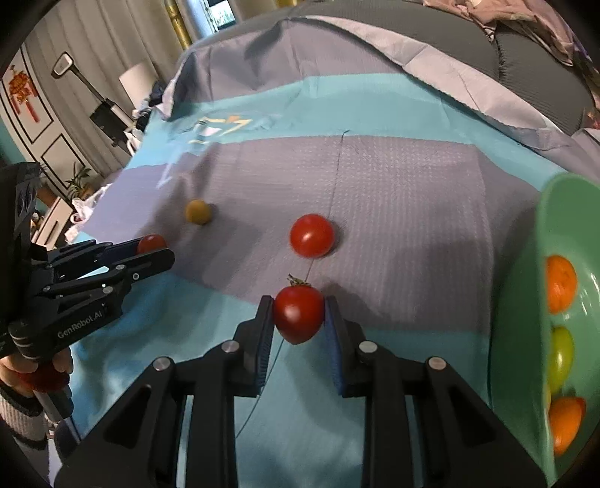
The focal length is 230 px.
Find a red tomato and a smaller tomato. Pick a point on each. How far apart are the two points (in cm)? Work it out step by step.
Red tomato: pixel (311, 234), depth ≈ 15.3 cm
Smaller tomato: pixel (153, 241), depth ≈ 15.6 cm
Difference across the image ≈ 12.5 cm
Depth difference = 15.6 − 15.3 = 0.3 cm
Straight-line distance = √(difference across the image² + depth difference²) = √(12.5² + 0.3²) = 12.5 cm
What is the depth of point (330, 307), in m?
0.11
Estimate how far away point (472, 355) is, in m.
0.08
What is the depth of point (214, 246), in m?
0.20
